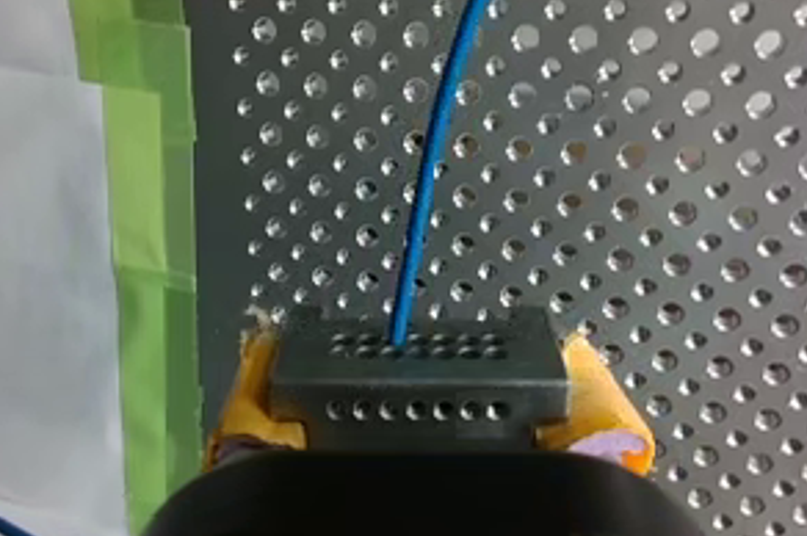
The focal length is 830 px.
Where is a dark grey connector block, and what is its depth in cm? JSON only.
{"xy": [418, 357], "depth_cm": 13.0}
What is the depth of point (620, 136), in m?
0.30
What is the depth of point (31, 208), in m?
0.38
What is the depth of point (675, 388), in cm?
32.8
